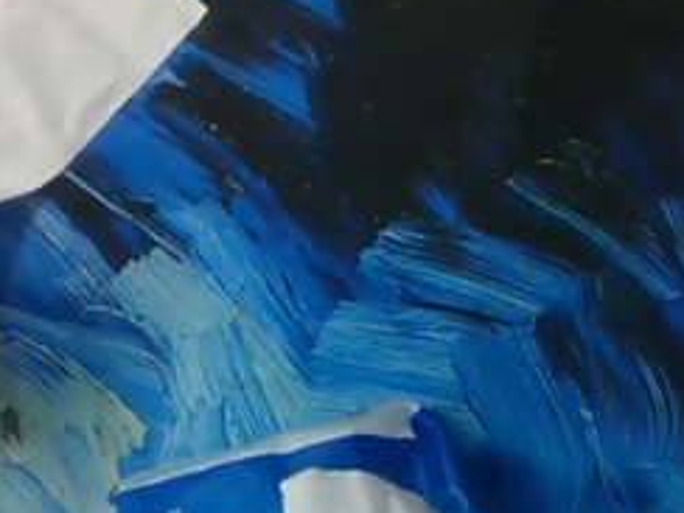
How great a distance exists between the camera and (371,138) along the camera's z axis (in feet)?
1.321

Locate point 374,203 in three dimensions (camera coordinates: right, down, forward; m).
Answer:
(0.010, -0.017, 0.399)

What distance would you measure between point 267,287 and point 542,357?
0.088 metres

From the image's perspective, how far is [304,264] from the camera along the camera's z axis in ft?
1.302

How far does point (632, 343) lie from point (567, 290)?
26 mm

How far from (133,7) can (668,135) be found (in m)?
0.175

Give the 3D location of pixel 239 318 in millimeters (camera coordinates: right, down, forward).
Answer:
(-32, 19, 395)

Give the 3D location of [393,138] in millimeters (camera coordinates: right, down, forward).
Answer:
(17, -37, 402)

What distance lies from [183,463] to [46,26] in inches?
5.90

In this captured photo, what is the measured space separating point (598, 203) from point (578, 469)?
8.4 centimetres

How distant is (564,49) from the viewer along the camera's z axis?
1.329 feet

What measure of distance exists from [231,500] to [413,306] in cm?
9.0

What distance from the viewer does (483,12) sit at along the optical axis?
1.338ft

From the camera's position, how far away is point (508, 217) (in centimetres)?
39.7

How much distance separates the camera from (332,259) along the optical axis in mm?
397

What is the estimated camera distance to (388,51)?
40.7 cm

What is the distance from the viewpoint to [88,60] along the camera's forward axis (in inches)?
16.05

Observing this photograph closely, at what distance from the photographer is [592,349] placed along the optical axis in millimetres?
390
